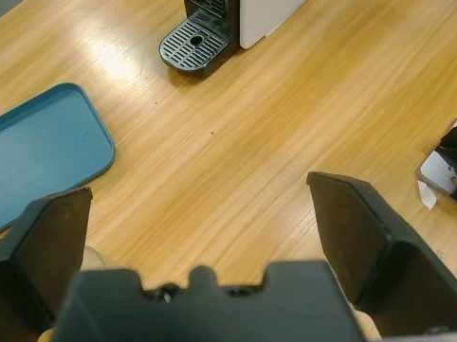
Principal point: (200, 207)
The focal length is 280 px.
- Give the grate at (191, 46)'s coordinates in the camera frame, in mm, with axes x right, y down, z forward.
= (-13, -224, 391)
